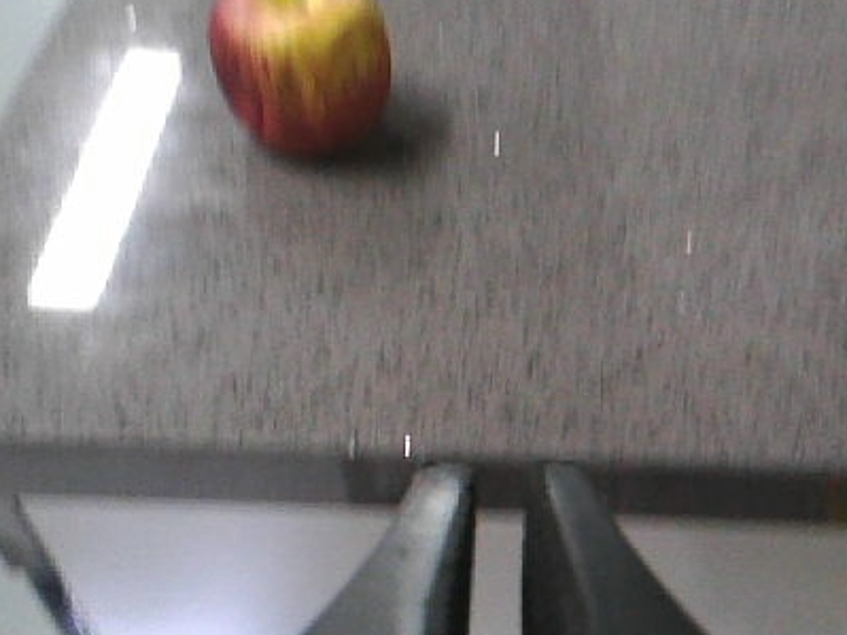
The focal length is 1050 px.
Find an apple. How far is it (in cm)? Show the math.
Location: (300, 49)
Endpoints: (219, 79), (387, 36)
Size in pixels = sqrt((387 - 219)^2 + (79 - 36)^2) = 173 px
Actual size: about 6.9 cm
Depth = focal length * actual size / size in pixels = 1050 * 6.9 / 173 = 41.9 cm
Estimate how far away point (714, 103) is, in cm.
50.1
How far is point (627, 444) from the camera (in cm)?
34.8
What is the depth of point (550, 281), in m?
0.397
